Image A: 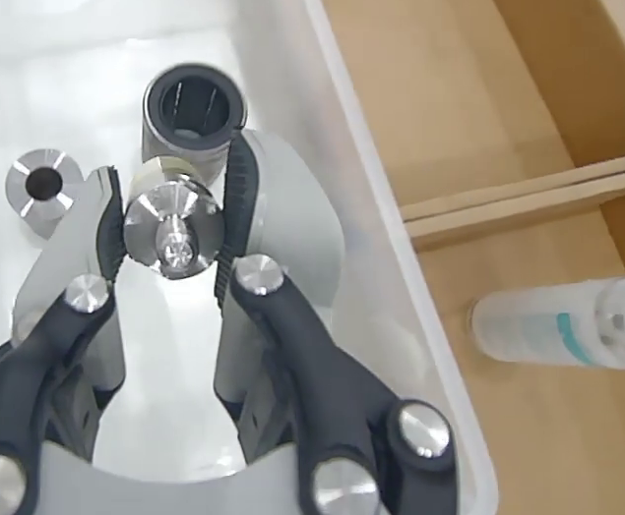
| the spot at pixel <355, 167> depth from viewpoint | 8.4 inches |
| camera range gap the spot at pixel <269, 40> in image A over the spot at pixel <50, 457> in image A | 7.8 inches |
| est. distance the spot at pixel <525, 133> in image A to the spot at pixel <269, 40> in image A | 7.8 inches |
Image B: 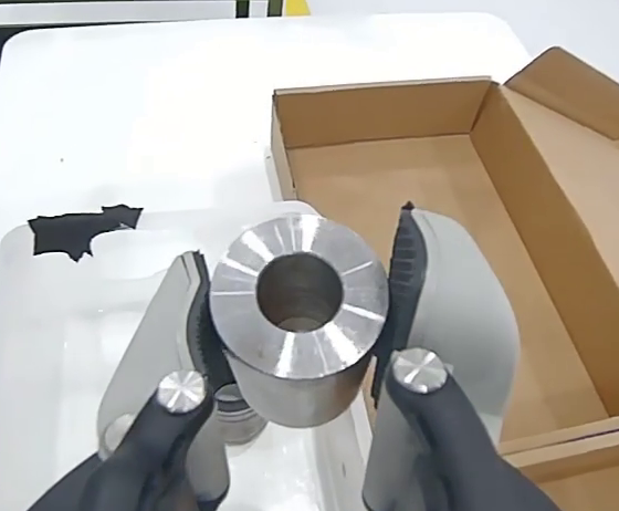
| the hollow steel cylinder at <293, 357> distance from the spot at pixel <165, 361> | 1.0 inches |
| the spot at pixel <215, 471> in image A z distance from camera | 10.2 inches |
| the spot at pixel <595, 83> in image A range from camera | 13.1 inches |
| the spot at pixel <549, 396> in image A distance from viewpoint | 12.8 inches |
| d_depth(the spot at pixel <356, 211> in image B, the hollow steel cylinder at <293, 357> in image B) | 14.1 inches |
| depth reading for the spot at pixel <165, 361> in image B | 3.9 inches |
